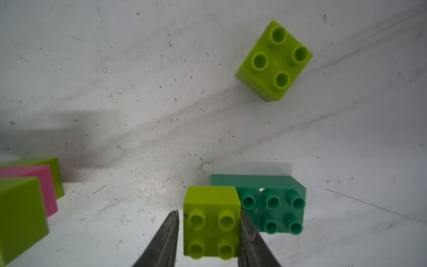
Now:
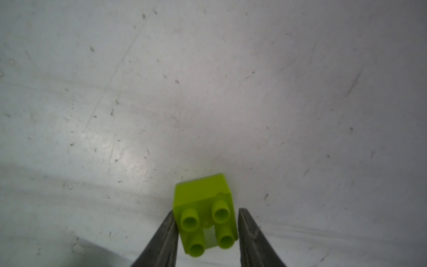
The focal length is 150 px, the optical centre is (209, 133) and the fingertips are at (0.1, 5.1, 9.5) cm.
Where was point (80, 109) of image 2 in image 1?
[152, 58]
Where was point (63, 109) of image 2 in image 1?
[143, 66]
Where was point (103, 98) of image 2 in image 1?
[160, 39]
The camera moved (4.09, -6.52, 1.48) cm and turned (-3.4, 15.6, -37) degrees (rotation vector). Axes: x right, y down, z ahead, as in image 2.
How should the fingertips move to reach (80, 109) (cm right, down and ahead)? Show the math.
Match in image 1: (152, 58)
Lens distortion: small
Corrected for the turn = (152, 58) rotated by (3.4, -15.6, 37) degrees = (171, 3)
Parallax in y = 3 - 109 = -106 px
Pixels from centre = 3 - 133 = -130 px
Depth = (focal length * move down - pixels from centre * move ahead) / parallax = (150 * (-6.52) - (-130) * 1.48) / (-106) = (-978 - (-192.4)) / (-106) = -785.6 / (-106) = 7.4 cm
Right of the camera = (x - centre x) * depth / focal length = (80 - 209) * 7.4 / 150 = -6.4 cm
Down from the camera = (y - centre y) * depth / focal length = (109 - 133) * 7.4 / 150 = -1.2 cm
From the fingertips = (right, down, depth) - fingertips = (-6.4, -1.2, 7.4) - (0.1, 5.1, 9.5) = (-6.5, -6.3, -2.1) cm
If I closed now, would that point be between the fingertips? no
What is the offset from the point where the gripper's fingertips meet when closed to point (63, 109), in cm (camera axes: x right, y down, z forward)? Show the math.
Match in image 1: (143, 66)
Lens distortion: small
Corrected for the turn = (143, 66) rotated by (3.4, -15.6, 37) degrees = (157, 1)
Parallax in y = 1 - 109 = -108 px
Pixels from centre = 1 - 133 = -132 px
Depth = (focal length * move down - pixels from centre * move ahead) / parallax = (150 * (-6.52) - (-132) * 1.48) / (-108) = (-978 - (-195.36)) / (-108) = -782.64 / (-108) = 7.2 cm
Right of the camera = (x - centre x) * depth / focal length = (63 - 209) * 7.2 / 150 = -7.0 cm
Down from the camera = (y - centre y) * depth / focal length = (109 - 133) * 7.2 / 150 = -1.2 cm
From the fingertips = (right, down, depth) - fingertips = (-7.0, -1.2, 7.2) - (0.1, 5.1, 9.5) = (-7.1, -6.3, -2.3) cm
If I closed now, would that point be between the fingertips? no
